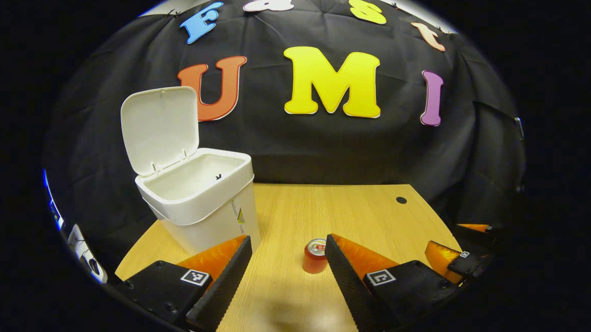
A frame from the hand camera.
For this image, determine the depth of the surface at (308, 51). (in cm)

Its depth is about 43.5 cm.

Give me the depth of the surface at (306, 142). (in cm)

Estimated at 58.2 cm.

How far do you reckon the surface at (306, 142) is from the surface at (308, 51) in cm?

~39.3 cm

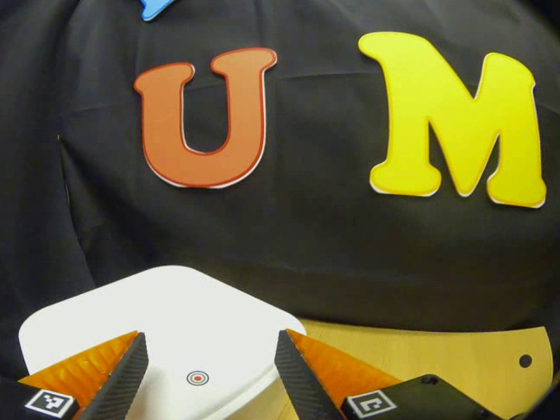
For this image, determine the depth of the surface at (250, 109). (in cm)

Its depth is about 44.3 cm.

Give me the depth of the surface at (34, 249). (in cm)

Estimated at 51.0 cm.

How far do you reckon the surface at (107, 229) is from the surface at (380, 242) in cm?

~63.0 cm

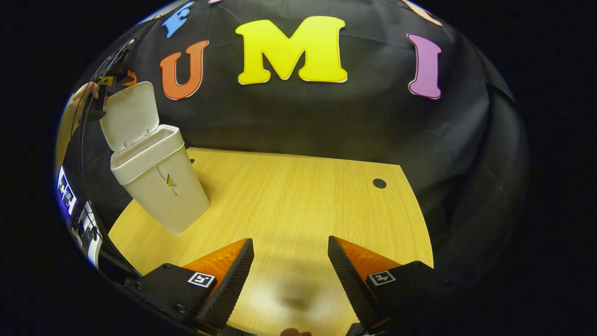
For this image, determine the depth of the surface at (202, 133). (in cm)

Its depth is about 62.4 cm.

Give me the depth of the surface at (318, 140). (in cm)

Estimated at 59.0 cm.

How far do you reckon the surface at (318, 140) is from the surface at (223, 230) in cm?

~47.4 cm

